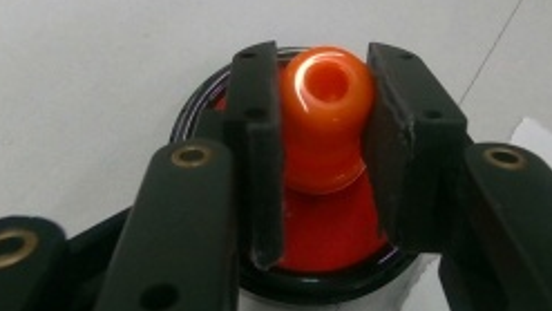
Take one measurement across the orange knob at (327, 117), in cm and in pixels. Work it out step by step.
Actual span ≈ 3.1 cm
Edge pixels: (327, 48), (327, 191)
Span in the image = 191 - 48 = 143 px
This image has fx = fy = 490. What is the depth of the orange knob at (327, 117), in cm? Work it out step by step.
Depth = focal length * actual span / span in the image = 490 * 3.1 / 143 = 10.6 cm
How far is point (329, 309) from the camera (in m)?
0.116
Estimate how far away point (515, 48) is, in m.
0.159
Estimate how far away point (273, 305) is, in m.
0.116
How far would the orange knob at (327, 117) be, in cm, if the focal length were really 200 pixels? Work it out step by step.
Depth = focal length * actual span / span in the image = 200 * 3.1 / 143 = 4.3 cm
